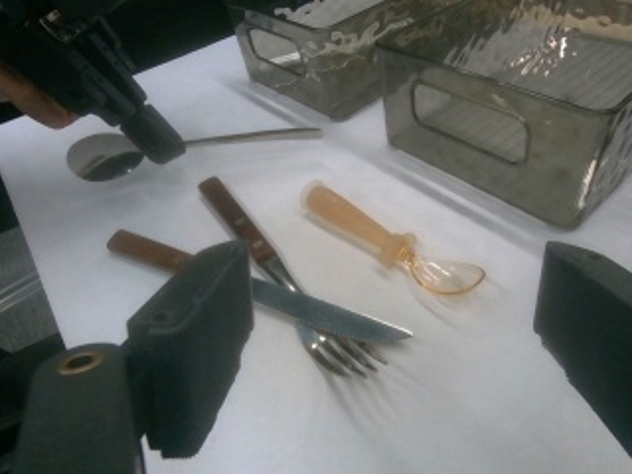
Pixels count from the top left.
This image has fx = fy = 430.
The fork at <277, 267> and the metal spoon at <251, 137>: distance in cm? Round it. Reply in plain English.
Roughly 16 cm.
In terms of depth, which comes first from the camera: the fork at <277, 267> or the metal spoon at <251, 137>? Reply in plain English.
That's the fork.
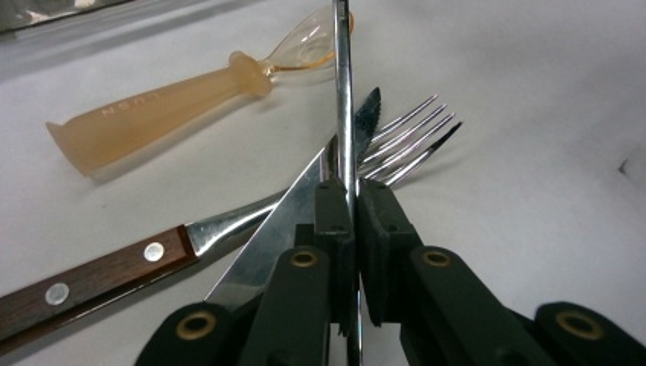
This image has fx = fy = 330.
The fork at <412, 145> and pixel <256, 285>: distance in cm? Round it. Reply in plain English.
Roughly 9 cm.
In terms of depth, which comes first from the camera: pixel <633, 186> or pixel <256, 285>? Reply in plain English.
That's pixel <256, 285>.
